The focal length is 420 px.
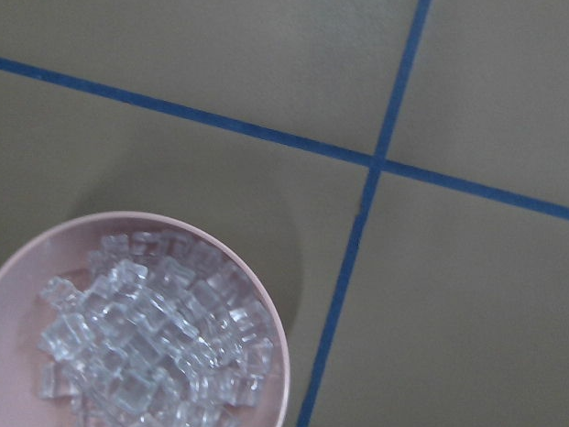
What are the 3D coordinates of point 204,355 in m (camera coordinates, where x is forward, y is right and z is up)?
(0.297, -0.056, -0.100)

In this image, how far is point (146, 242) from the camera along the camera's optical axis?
305 mm

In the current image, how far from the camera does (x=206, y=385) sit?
299mm

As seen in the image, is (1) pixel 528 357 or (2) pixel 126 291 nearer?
(2) pixel 126 291

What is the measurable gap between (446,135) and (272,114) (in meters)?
0.142

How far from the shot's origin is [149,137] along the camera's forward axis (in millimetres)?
350

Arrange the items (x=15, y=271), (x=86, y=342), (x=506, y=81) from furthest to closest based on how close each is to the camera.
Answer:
1. (x=506, y=81)
2. (x=86, y=342)
3. (x=15, y=271)

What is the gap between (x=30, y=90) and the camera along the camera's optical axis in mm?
351

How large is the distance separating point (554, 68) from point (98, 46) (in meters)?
0.372

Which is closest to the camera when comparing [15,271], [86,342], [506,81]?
[15,271]

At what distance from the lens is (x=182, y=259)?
298 millimetres

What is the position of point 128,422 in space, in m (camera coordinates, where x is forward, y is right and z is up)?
(0.301, -0.111, -0.150)

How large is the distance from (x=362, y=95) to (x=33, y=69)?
0.274 m

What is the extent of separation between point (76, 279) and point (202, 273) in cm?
9.8

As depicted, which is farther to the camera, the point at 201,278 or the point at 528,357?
the point at 528,357

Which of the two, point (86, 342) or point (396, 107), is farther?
point (396, 107)

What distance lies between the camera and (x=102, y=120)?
35.1 centimetres

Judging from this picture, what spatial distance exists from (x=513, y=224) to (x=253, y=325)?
0.225 m

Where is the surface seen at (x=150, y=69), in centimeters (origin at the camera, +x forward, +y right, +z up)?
(34.9, -11.0, 11.9)

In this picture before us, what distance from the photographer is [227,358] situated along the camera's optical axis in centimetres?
29.9

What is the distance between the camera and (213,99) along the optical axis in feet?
1.143

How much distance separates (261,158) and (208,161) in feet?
0.144

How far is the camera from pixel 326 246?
13.75 inches
